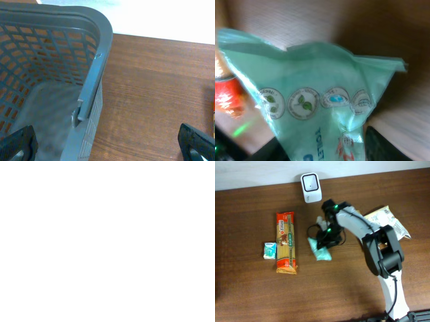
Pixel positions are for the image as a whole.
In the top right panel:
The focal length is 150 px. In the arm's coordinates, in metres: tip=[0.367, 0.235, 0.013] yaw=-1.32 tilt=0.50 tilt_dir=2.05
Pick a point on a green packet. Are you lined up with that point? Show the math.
Green packet: pixel (317, 80)
Where the gripper would land: (342, 112)
Error right in the picture ≈ -0.001 m
Error up in the picture ≈ 0.044 m
Picture right, in the arm's axes = (cos(yaw), sin(yaw)) = (cos(-1.32), sin(-1.32)) = (0.248, -0.969)
Picture up, in the arm's axes = (-sin(yaw), cos(yaw)) = (0.969, 0.248)
Move = error right × picture right + error up × picture up = -0.001 × (0.248, -0.969) + 0.044 × (0.969, 0.248) = (0.042, 0.012) m
Target = tip + move = (0.367, 0.235) + (0.042, 0.012) = (0.409, 0.247) m
Distance to move = √(0.042² + 0.012²) = 0.044 m
Lined up (within 0.02 m)? 0.044 ≥ 0.02, so no
